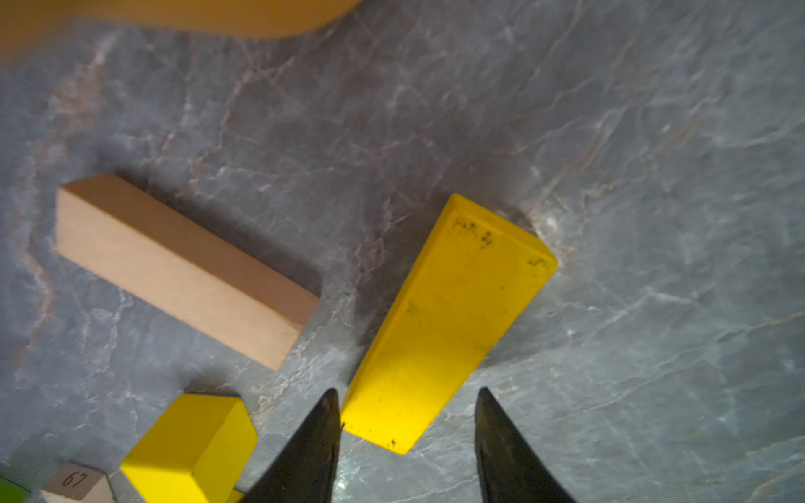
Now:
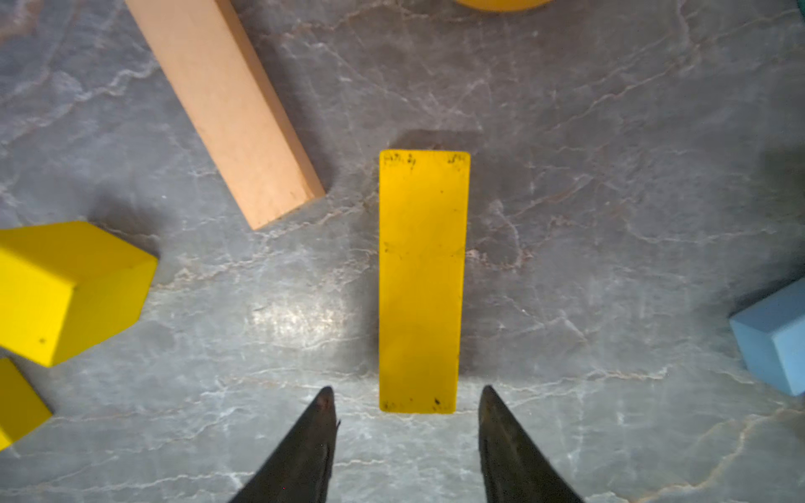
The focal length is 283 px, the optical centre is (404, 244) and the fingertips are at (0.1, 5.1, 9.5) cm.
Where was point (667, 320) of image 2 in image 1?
out of view
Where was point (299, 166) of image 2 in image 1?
[273, 309]
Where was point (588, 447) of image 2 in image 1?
[746, 406]
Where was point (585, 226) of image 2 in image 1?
[639, 178]
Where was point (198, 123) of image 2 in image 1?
[180, 317]
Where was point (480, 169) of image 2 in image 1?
[458, 188]
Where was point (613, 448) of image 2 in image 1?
[787, 396]
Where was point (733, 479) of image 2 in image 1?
out of view
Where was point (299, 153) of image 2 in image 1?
[267, 293]
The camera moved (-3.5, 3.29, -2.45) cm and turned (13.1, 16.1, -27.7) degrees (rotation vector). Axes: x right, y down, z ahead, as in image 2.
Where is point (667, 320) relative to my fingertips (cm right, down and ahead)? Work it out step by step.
Match in image 1: out of view, so can't triangulate
Depth by eye ≈ 11.7 cm
Right of the camera = (x - centre x) × depth / focal length = (667 - 404) × 11.7 / 283 = 10.9 cm
Down from the camera = (y - centre y) × depth / focal length = (320 - 244) × 11.7 / 283 = 3.1 cm
From the fingertips = (right, down, depth) - fingertips = (10.9, 3.1, 11.7) - (0.1, 5.1, 9.5) = (10.8, -2.0, 2.2) cm
Would the fingertips close on that exact spot? no
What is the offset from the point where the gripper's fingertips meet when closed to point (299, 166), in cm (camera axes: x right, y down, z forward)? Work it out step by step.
Match in image 1: (273, 309)
Lens distortion: small
Without the rotation = (273, 309) rotated by (-13.1, -16.1, 27.7) degrees = (109, 289)
Parallax in x = 109 - 299 = -190 px
Pixels from centre = 109 - 404 = -295 px
Depth = (focal length × move right - pixels from centre × move ahead) / parallax = (283 × (-3.5) - (-295) × (-2.45)) / (-190) = (-990.5 - 722.75) / (-190) = -1713.25 / (-190) = 9.0 cm
Right of the camera ≈ -3.4 cm
Down from the camera ≈ -2.3 cm
From the fingertips = (right, down, depth) - fingertips = (-3.4, -2.3, 9.0) - (0.1, 5.1, 9.5) = (-3.5, -7.4, -0.5) cm
Would the fingertips close on that exact spot? no
